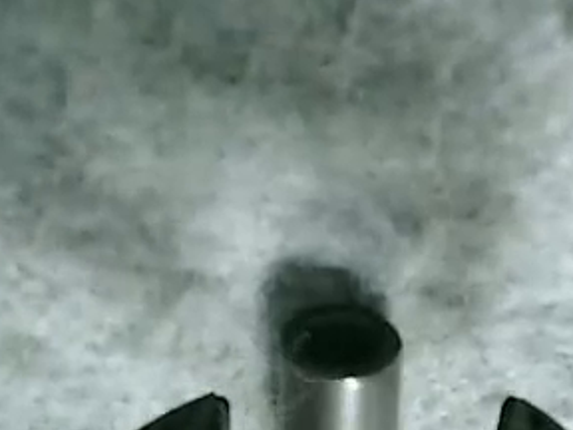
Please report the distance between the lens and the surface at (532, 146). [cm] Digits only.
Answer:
12.8
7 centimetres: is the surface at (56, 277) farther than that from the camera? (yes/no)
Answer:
yes
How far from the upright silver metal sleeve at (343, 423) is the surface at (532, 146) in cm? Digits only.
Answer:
4.8
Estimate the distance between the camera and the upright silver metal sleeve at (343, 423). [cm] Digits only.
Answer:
12.5
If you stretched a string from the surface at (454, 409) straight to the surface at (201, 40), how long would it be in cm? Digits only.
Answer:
7.5
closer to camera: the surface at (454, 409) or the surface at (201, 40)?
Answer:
surface at (201, 40)
